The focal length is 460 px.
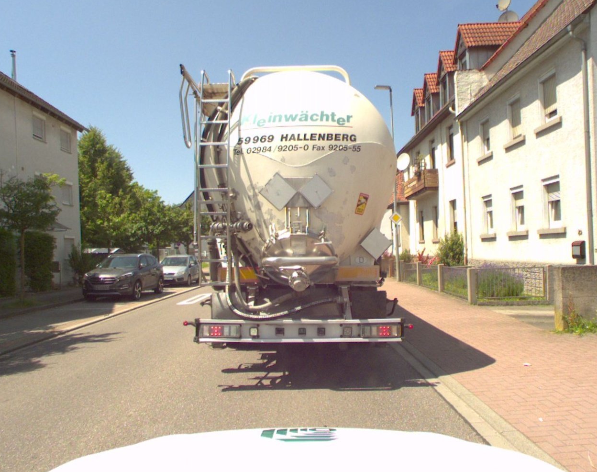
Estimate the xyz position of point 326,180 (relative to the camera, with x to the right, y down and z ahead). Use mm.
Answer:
(309, -616, 5330)

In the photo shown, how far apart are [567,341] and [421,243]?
20.8 m

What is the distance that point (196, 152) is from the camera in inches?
215

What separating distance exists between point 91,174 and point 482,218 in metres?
36.1

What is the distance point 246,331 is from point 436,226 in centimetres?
2117

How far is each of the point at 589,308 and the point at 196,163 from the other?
6556mm

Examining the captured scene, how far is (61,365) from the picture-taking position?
676 centimetres

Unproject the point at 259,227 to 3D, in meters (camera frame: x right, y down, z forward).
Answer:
(-0.45, -0.09, 5.43)

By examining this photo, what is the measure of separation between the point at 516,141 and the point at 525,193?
5.57 feet

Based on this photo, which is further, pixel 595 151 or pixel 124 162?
pixel 124 162

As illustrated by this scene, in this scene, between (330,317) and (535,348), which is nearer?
(330,317)

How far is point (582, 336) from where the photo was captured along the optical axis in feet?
22.8

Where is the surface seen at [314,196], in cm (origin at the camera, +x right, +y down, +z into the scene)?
(17, -43, 532)

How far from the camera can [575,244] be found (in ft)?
39.3

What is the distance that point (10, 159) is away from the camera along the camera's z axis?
19.1 m

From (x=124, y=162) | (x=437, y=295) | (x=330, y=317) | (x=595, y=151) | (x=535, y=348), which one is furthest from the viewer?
(x=124, y=162)

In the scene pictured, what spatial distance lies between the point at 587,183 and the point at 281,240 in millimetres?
9652

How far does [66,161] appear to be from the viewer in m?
23.9

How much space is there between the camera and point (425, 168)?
25.7m

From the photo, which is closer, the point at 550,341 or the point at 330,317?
the point at 330,317

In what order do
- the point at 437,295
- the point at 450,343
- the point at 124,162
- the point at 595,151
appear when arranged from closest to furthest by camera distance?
the point at 450,343, the point at 595,151, the point at 437,295, the point at 124,162

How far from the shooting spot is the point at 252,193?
5.44 m

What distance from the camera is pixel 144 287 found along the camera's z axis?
17.1 metres
